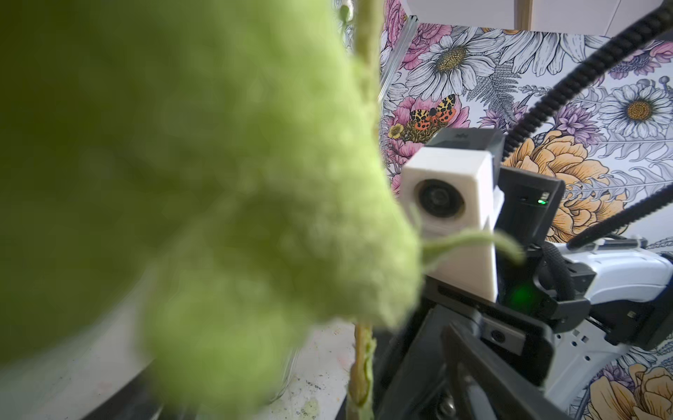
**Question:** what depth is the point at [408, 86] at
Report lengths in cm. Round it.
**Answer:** 93 cm.

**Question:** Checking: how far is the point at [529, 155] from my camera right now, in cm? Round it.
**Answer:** 68 cm.

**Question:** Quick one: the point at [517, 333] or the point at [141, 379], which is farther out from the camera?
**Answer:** The point at [517, 333].

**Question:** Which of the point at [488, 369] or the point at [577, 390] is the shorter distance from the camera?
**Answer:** The point at [488, 369].

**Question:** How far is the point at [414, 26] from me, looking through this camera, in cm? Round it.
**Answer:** 93 cm.

